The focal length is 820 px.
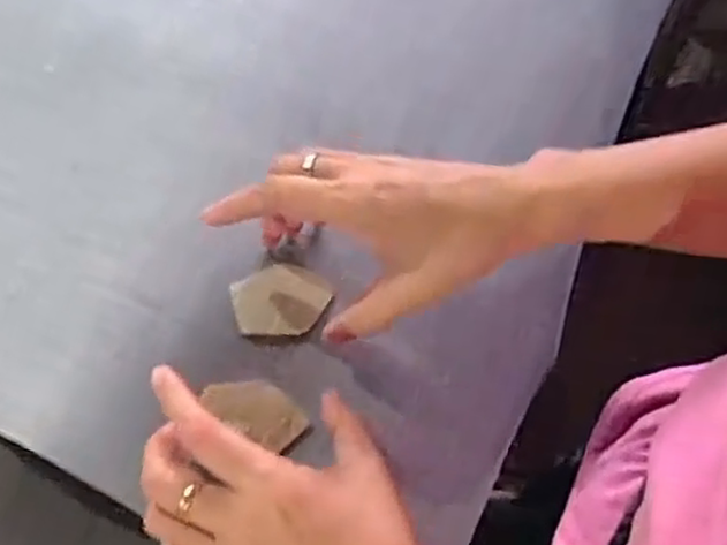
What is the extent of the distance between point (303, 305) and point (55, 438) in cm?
14.5

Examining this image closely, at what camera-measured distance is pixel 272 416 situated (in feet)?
1.398

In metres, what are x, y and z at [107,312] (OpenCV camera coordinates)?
(-0.134, 0.021, 0.415)

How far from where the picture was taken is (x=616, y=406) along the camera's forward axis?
1.615 ft

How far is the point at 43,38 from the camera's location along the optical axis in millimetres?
547

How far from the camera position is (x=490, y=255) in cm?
39.6

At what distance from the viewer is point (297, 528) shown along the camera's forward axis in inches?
13.29

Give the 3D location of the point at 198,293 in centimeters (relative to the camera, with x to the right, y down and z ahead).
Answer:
(-8.9, 1.2, 43.1)

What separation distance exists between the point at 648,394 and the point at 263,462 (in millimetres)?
241

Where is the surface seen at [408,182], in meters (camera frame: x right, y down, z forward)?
(0.019, -0.041, 0.390)

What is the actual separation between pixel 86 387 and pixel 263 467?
11.2 cm

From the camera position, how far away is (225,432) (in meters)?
0.346

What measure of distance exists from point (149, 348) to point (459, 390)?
0.571 ft

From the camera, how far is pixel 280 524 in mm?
336

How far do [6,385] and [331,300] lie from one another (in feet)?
0.571

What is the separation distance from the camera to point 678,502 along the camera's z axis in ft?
1.133

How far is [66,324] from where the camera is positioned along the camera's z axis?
0.413 m

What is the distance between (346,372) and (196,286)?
9.3 cm
